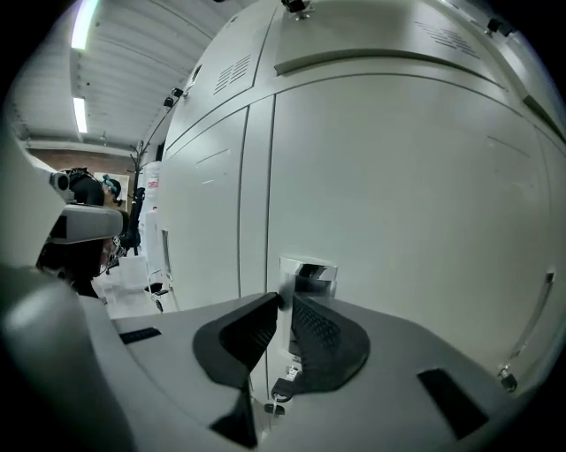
What is the true 3D distance from the spot at pixel 288,184 to the shiny chrome latch seen at 308,269? (Unit: cm) Use a full sentence.
Answer: The distance of the spot at pixel 288,184 from the shiny chrome latch seen at 308,269 is about 6.7 cm.
What is the true 3D distance from the spot at pixel 395,202 to the spot at pixel 243,131? (Unit: cm) Use a full sentence.
Answer: The distance of the spot at pixel 395,202 from the spot at pixel 243,131 is about 14.0 cm.
What is the true 3D distance from the spot at pixel 177,249 to the spot at pixel 179,170? (Unit: cm) Use a full sentence.
Answer: The distance of the spot at pixel 177,249 from the spot at pixel 179,170 is about 12.5 cm.
What is the true 3D distance from the spot at pixel 172,204 to the spot at pixel 372,245? (Unit: cm) Use a full sentence.
Answer: The distance of the spot at pixel 172,204 from the spot at pixel 372,245 is about 26.4 cm.
